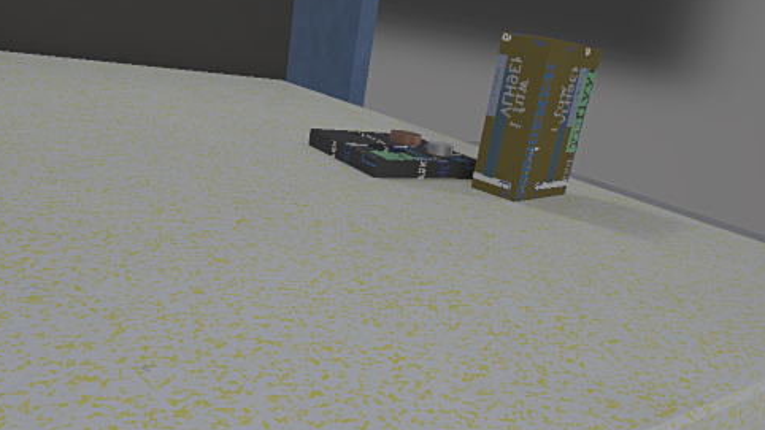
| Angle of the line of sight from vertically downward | 74° |
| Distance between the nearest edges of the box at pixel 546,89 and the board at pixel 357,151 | 0.6 inches |
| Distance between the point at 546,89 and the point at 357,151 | 4.8 inches |
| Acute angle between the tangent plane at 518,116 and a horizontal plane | 90° |
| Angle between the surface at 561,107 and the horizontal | 90° |
